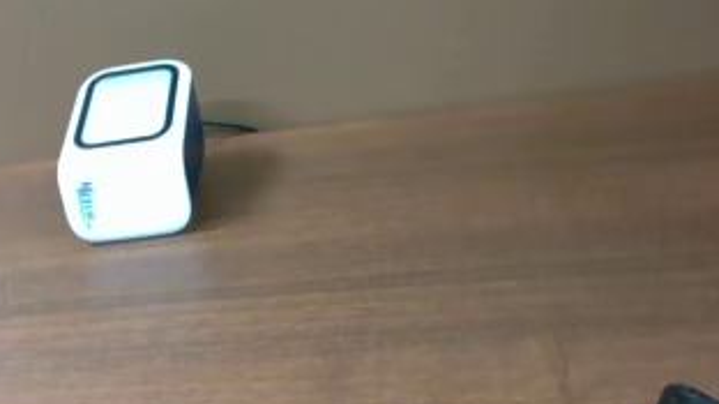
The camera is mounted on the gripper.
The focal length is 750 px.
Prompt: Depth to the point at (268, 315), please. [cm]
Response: 42 cm

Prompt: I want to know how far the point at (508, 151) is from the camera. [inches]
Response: 21 in

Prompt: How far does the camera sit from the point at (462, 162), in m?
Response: 0.54 m

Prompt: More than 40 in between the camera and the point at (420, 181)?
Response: no

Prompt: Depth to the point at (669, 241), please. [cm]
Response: 43 cm

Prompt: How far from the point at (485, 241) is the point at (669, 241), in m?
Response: 0.10 m

